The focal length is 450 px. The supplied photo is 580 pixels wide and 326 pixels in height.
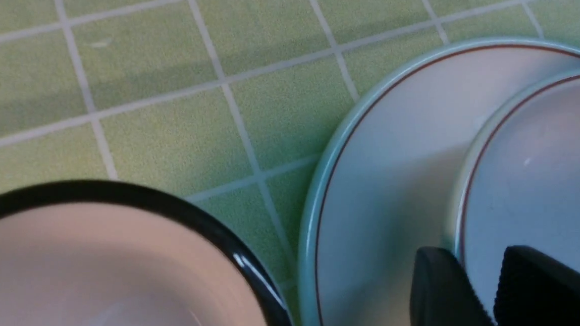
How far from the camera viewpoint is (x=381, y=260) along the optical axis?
166 mm

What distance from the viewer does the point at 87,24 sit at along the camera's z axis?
17.7cm

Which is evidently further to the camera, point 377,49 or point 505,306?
point 377,49

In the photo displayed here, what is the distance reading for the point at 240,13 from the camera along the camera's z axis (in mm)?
188

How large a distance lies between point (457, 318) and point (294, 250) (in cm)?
8.2

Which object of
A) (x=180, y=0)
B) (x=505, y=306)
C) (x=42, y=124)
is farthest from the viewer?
(x=180, y=0)

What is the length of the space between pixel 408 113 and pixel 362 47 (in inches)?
1.36

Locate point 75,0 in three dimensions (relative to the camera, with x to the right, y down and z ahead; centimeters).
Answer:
(-8.3, -6.3, 18.0)

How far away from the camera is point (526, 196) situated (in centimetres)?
17.0

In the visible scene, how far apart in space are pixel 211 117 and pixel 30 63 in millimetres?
67

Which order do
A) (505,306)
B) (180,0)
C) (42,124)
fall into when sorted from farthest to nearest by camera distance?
1. (180,0)
2. (42,124)
3. (505,306)

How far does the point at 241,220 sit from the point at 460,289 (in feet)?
0.286

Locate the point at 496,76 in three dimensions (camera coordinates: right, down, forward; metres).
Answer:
(0.087, -0.036, 0.190)

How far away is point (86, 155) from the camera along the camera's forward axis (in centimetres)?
16.2

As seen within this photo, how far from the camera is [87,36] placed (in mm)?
176

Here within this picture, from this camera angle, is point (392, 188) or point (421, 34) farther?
point (421, 34)

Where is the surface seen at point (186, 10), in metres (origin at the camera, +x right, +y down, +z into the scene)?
(-0.041, -0.061, 0.185)

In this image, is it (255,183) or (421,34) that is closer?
(255,183)

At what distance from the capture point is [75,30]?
17.6cm

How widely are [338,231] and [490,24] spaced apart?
12.0 centimetres

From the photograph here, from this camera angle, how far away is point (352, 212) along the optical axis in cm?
16.5

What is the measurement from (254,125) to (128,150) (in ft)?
0.151

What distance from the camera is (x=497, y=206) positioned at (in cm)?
16.5
